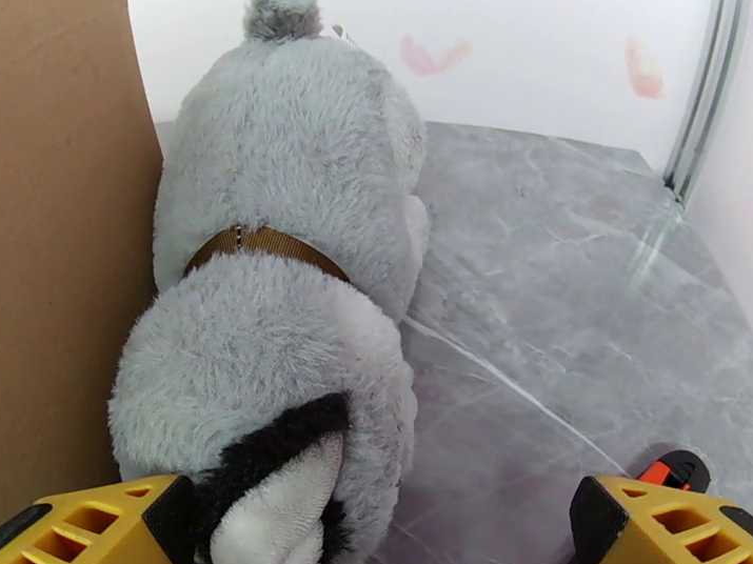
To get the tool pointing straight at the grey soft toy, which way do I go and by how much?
left by 27 mm; up by 41 mm

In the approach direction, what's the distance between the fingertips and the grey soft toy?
60 mm

